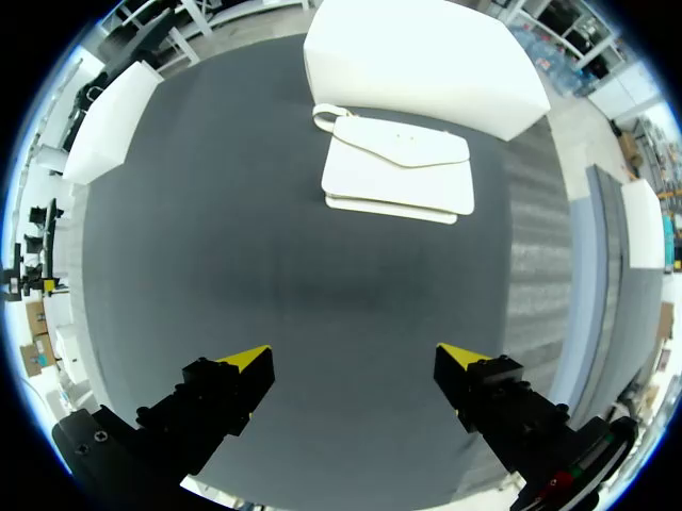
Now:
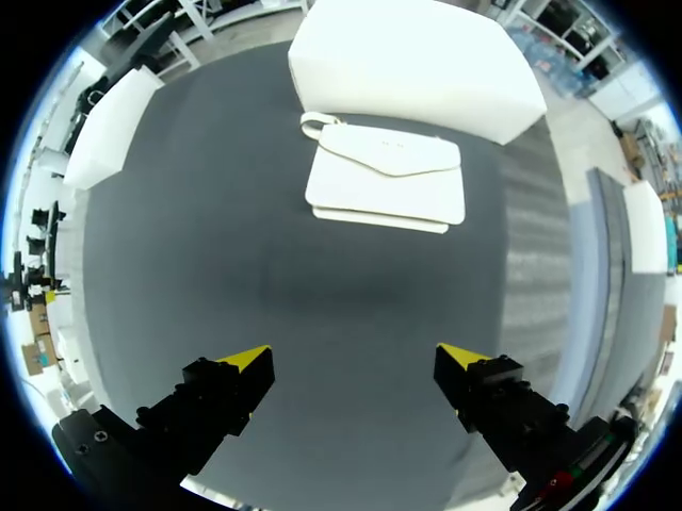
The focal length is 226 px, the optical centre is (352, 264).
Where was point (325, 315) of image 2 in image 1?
[337, 304]
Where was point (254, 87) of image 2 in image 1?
[262, 80]
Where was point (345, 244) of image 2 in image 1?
[358, 233]
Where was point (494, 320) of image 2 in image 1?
[500, 309]
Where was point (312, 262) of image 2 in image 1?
[325, 251]
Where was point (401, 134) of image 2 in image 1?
[412, 128]
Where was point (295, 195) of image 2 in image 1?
[308, 186]
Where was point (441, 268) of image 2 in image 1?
[450, 258]
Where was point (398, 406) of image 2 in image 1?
[407, 394]
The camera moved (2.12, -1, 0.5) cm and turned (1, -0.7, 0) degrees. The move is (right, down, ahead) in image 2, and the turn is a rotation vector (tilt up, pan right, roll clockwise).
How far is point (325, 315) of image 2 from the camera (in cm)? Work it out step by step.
Same point in image 1: (337, 304)
Lens distortion: small
Corrected for the turn = (337, 304) rotated by (-1, 0.7, 0) degrees = (340, 308)
Parallax in x = 340 - 325 = 15 px
Pixels from centre = 340 - 352 = -12 px
Depth = (focal length · move right - pixels from centre · move ahead) / parallax = (226 · 2.12 - (-12) · 0.5) / 15 = (479.12 - (-6)) / 15 = 485.12 / 15 = 32.3 cm
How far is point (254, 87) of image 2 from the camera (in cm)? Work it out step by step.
Same point in image 1: (262, 80)
Lens distortion: too large to triangulate
Depth by eye ≈ 32.6 cm
